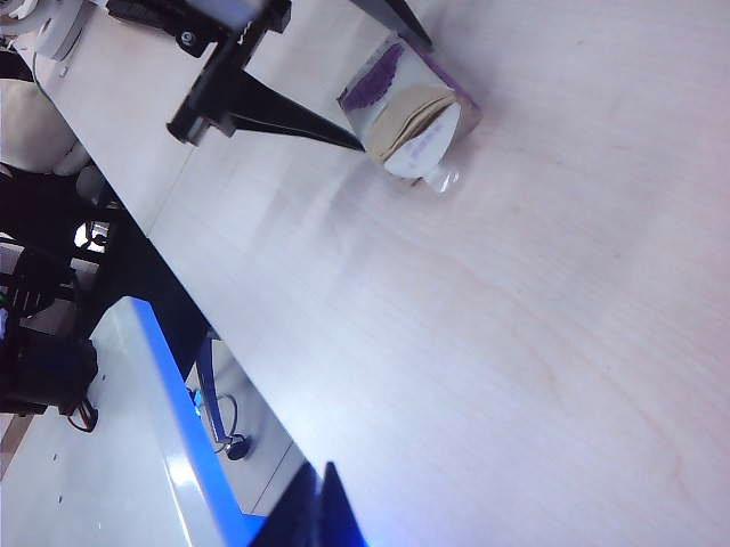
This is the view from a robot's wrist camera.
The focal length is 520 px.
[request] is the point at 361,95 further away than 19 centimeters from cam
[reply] Yes
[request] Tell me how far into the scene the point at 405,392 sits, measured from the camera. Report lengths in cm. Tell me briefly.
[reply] Relative to the camera, the point at 405,392 sits at a depth of 24.1 centimeters.
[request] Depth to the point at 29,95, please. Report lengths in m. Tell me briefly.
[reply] The estimated depth of the point at 29,95 from the camera is 1.710 meters.
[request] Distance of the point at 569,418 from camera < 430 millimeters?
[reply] Yes
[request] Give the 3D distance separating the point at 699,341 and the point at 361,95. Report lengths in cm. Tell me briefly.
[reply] Taking depth into account, the point at 699,341 and the point at 361,95 are 19.7 centimeters apart.
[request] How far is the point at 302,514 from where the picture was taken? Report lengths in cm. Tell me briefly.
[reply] The distance between the lens and the point at 302,514 is 8.2 centimeters.
